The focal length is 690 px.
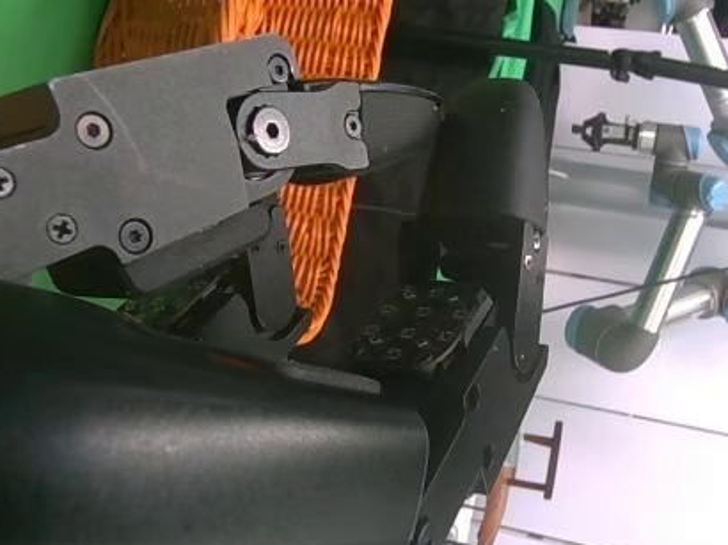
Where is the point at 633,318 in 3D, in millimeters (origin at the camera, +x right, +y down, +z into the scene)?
(550, 95, 1365)

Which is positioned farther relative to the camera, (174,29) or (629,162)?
(629,162)

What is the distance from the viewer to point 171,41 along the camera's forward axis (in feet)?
0.998

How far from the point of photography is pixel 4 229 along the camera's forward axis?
89 mm

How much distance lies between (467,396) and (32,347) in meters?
0.083

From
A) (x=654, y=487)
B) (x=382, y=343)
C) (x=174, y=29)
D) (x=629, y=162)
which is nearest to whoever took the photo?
(x=382, y=343)

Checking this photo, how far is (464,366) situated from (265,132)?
2.25 inches

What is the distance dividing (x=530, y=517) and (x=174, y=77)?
73.52 inches

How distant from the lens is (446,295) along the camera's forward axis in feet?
0.483

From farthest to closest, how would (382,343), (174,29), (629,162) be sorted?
(629,162), (174,29), (382,343)

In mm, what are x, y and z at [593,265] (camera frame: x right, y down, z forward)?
(625, -19, 1824)

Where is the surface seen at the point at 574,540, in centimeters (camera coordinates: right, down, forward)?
(54.3, 69.3, 174.5)

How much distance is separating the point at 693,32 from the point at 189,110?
160.1 centimetres

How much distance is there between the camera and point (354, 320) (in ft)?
2.852

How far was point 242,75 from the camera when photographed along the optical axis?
116 millimetres

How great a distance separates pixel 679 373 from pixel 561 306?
0.360 metres

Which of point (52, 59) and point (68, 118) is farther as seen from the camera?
point (52, 59)

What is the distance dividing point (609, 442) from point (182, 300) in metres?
1.878

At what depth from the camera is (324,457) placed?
8.6 cm

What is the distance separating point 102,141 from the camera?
9.8 centimetres

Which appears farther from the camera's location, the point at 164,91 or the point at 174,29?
the point at 174,29

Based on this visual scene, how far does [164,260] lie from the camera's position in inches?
4.36

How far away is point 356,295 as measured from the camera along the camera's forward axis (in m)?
0.872
